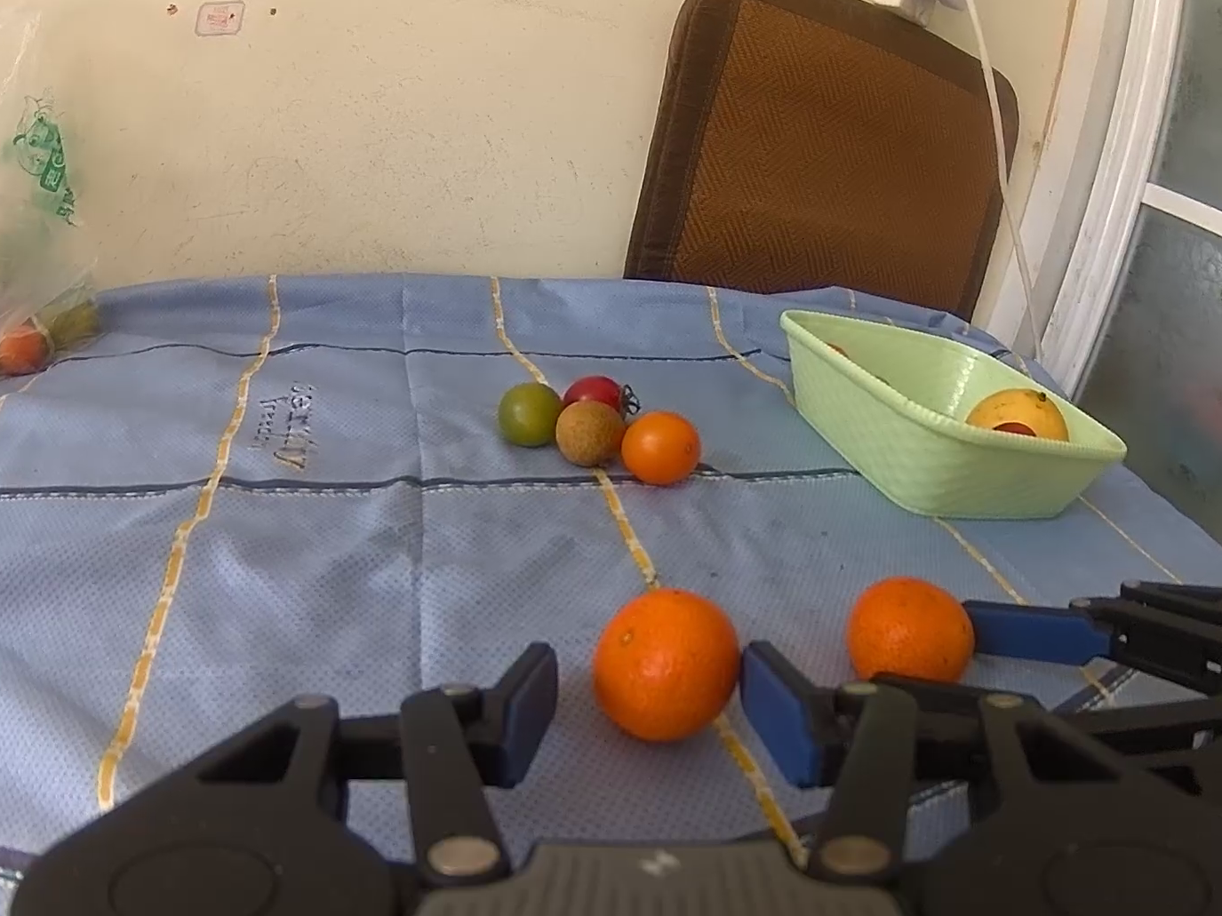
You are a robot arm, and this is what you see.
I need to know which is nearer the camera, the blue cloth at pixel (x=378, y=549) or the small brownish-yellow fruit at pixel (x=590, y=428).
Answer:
The blue cloth, it seems.
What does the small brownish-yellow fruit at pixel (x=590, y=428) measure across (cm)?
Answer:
About 2.7 centimetres, judging by the image.
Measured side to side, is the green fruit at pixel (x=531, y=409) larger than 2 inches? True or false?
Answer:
false
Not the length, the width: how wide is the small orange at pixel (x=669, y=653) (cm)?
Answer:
3.3 centimetres or so.
